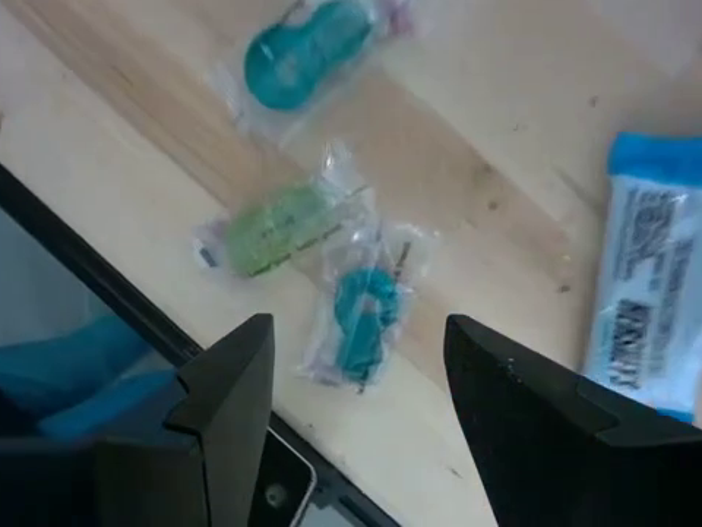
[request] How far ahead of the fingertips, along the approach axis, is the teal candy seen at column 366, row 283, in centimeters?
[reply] ~6.2 cm.
